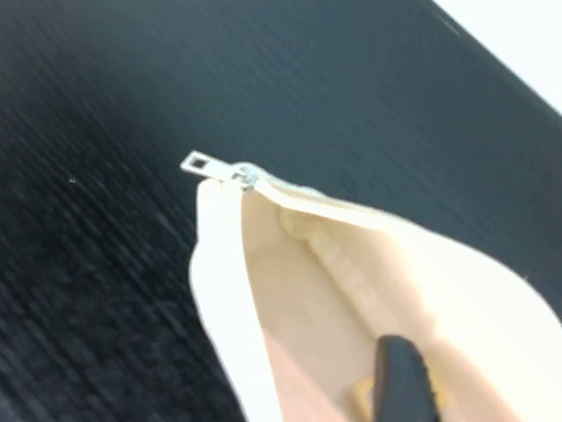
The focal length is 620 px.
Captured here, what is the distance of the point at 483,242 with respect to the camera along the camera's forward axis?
31.0cm

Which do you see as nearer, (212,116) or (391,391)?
(391,391)

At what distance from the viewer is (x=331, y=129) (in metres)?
0.33

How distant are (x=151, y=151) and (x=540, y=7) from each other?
21.9cm

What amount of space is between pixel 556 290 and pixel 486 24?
0.506ft

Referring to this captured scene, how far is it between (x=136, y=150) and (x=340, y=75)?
11.7 cm

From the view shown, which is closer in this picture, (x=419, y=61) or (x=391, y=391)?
(x=391, y=391)

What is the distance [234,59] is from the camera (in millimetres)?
347

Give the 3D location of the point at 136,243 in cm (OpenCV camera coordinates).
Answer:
(-7.2, 1.6, 31.2)

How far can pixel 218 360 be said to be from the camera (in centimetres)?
29.2

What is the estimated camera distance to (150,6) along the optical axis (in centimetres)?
35.9

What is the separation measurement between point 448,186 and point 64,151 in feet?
0.66

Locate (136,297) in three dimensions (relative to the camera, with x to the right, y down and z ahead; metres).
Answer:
(-0.070, 0.042, 0.303)

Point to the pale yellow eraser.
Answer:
(360, 392)

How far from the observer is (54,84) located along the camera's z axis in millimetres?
343

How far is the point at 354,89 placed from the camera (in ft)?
1.11

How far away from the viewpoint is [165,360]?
294 millimetres

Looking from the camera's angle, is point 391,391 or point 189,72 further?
point 189,72
